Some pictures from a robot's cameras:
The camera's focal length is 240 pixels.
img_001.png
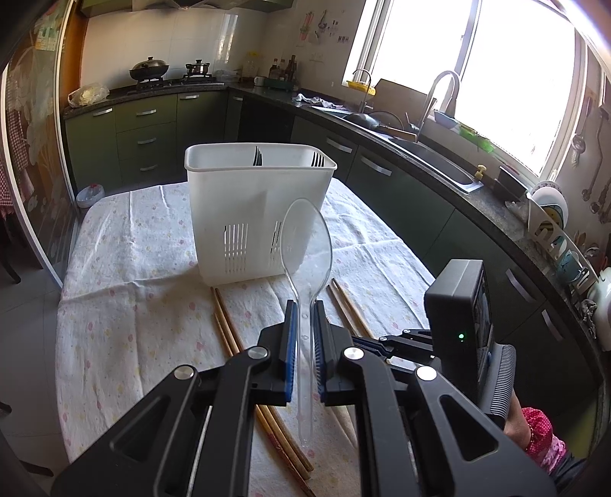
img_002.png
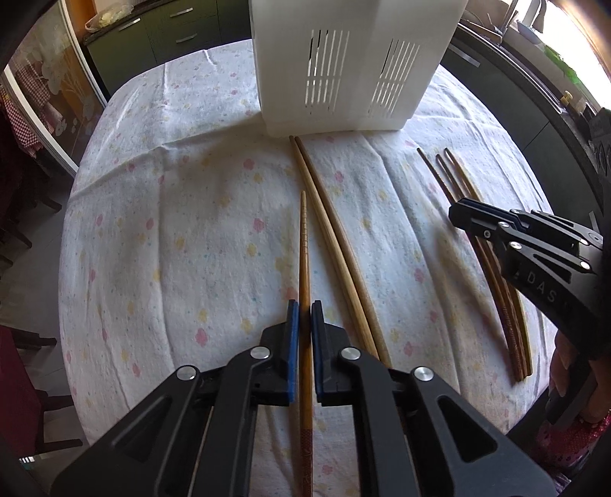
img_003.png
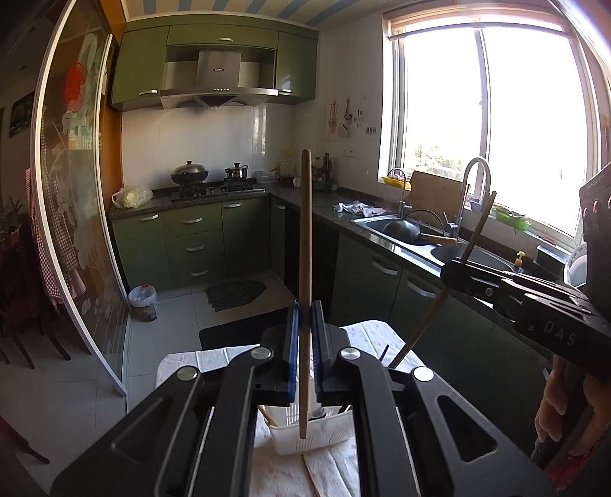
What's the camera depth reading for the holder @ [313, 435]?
240 millimetres.
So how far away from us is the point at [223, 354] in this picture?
476 millimetres.
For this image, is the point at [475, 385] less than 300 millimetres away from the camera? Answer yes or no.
No.
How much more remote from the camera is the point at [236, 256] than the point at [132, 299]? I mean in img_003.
525 millimetres.
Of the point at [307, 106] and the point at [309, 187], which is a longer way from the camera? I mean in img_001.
The point at [307, 106].
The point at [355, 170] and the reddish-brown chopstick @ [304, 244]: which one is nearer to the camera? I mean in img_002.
The reddish-brown chopstick @ [304, 244].
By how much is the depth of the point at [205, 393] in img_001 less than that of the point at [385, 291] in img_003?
842 millimetres.
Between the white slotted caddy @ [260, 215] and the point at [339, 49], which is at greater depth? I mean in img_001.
The point at [339, 49].
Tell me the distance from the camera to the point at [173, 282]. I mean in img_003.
1685 millimetres.
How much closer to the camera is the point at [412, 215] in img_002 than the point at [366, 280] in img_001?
184 millimetres.
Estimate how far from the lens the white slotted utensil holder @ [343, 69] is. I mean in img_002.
120 millimetres.
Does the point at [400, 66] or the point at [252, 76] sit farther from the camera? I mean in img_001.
The point at [252, 76].
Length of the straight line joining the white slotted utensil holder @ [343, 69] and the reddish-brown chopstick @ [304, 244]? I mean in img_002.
121 millimetres.
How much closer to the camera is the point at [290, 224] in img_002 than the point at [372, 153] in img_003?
1386 millimetres.
